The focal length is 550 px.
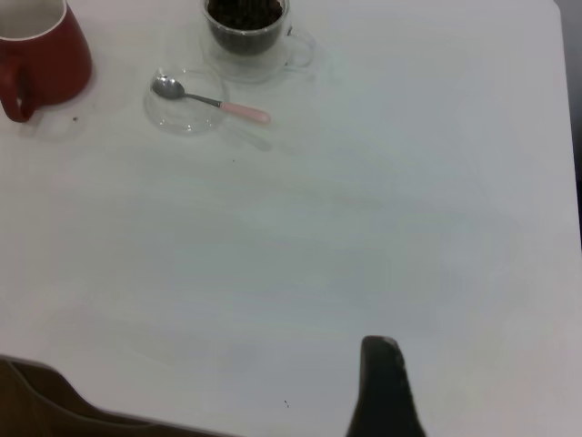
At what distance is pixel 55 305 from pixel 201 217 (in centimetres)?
14.4

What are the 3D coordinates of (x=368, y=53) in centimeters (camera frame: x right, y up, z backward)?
(9.2, 19.1, -62.2)

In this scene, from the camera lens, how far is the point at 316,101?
1.923 feet

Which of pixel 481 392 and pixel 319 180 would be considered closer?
pixel 481 392

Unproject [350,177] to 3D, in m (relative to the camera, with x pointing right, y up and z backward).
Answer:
(0.063, 0.046, -0.545)

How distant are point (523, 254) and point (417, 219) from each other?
0.330 feet

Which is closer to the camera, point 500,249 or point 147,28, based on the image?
point 500,249

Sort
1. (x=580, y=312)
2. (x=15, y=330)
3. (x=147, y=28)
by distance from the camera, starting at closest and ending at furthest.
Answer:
(x=15, y=330) → (x=580, y=312) → (x=147, y=28)

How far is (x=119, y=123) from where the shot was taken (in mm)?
555

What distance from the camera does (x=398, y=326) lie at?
0.478 meters

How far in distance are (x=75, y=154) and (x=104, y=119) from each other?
47mm

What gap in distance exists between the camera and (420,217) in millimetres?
529

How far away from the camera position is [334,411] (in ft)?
1.447

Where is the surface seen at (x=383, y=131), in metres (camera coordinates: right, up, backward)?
(0.100, 0.096, -0.573)

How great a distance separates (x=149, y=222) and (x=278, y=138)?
0.506 feet

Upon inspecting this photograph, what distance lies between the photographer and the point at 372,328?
18.71 inches

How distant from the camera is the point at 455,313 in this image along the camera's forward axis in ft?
1.596

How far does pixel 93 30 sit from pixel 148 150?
17.3cm

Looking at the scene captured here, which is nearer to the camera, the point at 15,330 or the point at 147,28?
the point at 15,330

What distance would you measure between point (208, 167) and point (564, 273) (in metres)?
0.346

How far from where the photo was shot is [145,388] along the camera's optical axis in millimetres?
440

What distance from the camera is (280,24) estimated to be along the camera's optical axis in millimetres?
552

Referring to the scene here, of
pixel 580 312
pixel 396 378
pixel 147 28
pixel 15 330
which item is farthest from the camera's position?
pixel 147 28
